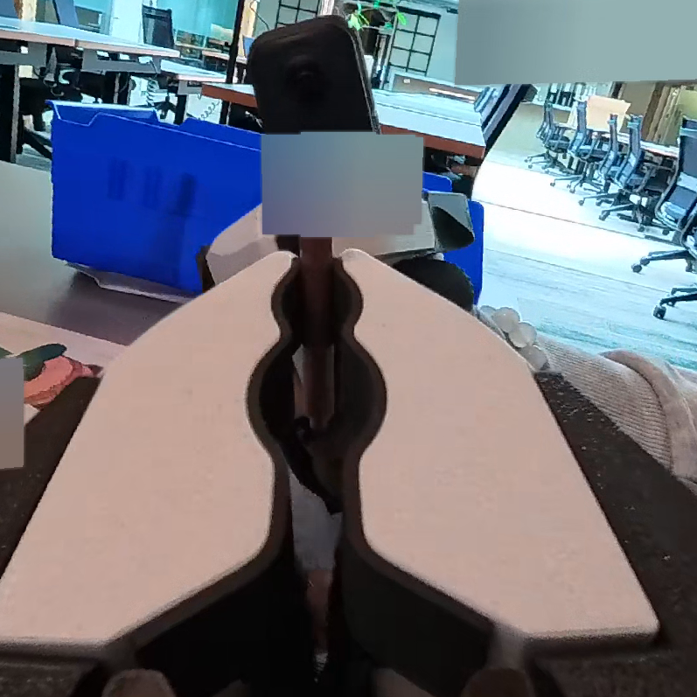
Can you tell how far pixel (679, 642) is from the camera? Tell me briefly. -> The camera is separated from pixel (679, 642) by 6.6 cm.
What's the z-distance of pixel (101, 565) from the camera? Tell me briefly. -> Measured from the camera, pixel (101, 565) is 7.1 cm away.
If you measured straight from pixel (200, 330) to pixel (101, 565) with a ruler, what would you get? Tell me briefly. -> The straight-line distance between pixel (200, 330) and pixel (101, 565) is 4.1 cm.
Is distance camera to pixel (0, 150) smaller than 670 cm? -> Yep
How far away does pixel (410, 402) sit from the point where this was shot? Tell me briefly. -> In this image, the depth of pixel (410, 402) is roughly 9.2 cm.
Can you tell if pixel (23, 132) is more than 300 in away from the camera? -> Nope
